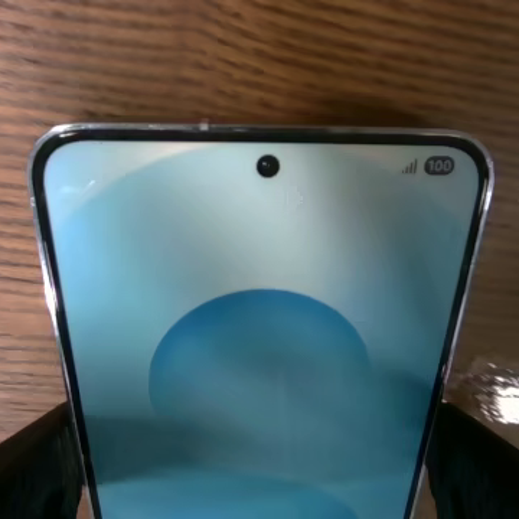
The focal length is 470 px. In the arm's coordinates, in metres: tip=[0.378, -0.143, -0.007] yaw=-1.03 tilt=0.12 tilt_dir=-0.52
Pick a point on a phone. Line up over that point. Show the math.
Phone: pixel (258, 247)
Spot straight below the gripper: (259, 426)
Offset right in the picture ≈ -0.001 m
Offset up in the picture ≈ 0.041 m
Picture right, in the arm's axes = (cos(yaw), sin(yaw)) = (cos(-1.03), sin(-1.03)) = (0.515, -0.857)
Picture up, in the arm's axes = (-sin(yaw), cos(yaw)) = (0.857, 0.515)
Move = offset right · picture right + offset up · picture up = -0.001 · (0.515, -0.857) + 0.041 · (0.857, 0.515) = (0.035, 0.022) m
Goal = tip + move = (0.378, -0.143) + (0.035, 0.022) = (0.413, -0.121) m
Distance to move = √(0.035² + 0.022²) = 0.041 m
Lined up before the move (within 0.02 m)? 0.041 ≥ 0.02, so no
